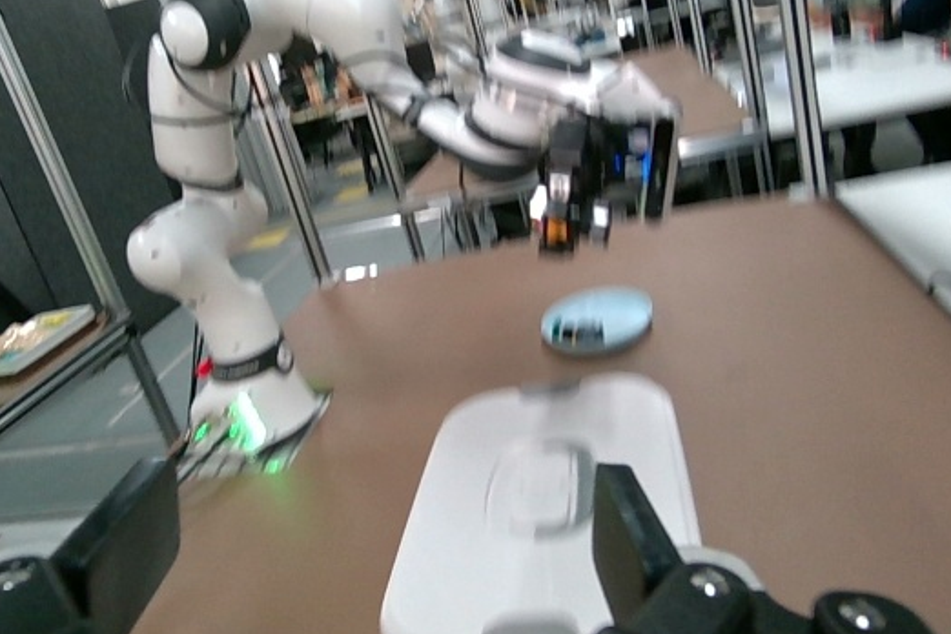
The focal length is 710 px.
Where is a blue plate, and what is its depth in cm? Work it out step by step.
Position in the image: (598, 317)
Edges: (541, 321), (651, 321)
Apparent size = 651 − 541 = 110 px
Actual size ≈ 18.5 cm
Depth = focal length × actual size / apparent size = 710 × 18.5 / 110 = 119.4 cm
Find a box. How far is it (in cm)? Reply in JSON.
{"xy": [554, 501], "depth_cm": 58.2}
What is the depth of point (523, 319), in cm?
128.1
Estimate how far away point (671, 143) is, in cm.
64.9
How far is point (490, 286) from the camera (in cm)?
147.0
